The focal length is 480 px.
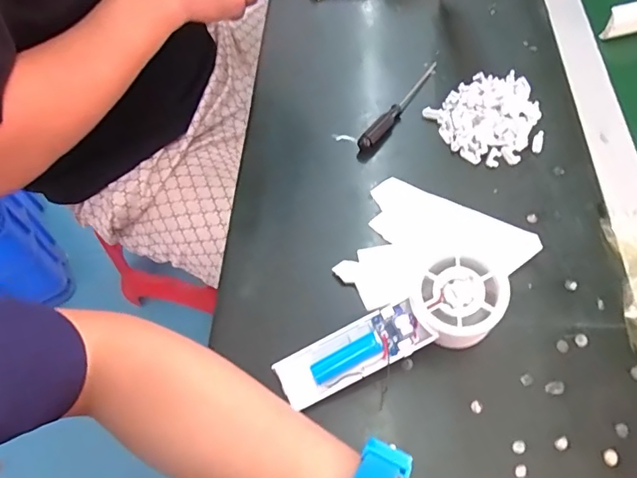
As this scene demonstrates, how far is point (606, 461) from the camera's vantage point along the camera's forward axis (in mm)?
293

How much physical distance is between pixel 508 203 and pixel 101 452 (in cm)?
66.5

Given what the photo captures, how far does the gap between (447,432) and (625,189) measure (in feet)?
0.814

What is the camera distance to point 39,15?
448 mm

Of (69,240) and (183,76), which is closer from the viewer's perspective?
(183,76)

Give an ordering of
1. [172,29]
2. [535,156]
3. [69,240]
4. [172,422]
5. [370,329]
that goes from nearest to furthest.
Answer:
[172,422] → [370,329] → [535,156] → [172,29] → [69,240]

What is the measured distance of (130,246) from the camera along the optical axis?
673 mm

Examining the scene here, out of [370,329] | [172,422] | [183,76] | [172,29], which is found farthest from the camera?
[183,76]

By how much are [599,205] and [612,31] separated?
0.226 m

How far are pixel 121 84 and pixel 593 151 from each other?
45.1 centimetres

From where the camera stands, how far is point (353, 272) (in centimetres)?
36.3

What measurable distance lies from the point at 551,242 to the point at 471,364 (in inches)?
4.79

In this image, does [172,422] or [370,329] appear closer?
[172,422]

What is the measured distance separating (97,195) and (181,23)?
10.28 inches

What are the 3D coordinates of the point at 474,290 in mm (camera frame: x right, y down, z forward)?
(98, 32, 299)

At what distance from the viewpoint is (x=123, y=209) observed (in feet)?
1.982

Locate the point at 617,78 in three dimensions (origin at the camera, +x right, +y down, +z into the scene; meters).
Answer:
(0.312, -0.167, 0.498)

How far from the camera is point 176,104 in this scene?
647 mm

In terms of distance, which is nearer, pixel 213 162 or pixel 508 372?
pixel 508 372

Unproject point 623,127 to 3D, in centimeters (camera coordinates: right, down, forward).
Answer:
(27.4, -10.1, 42.8)

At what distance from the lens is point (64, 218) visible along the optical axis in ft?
4.116

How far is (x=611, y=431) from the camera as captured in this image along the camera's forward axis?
301 millimetres

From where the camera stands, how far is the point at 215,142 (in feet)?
2.225
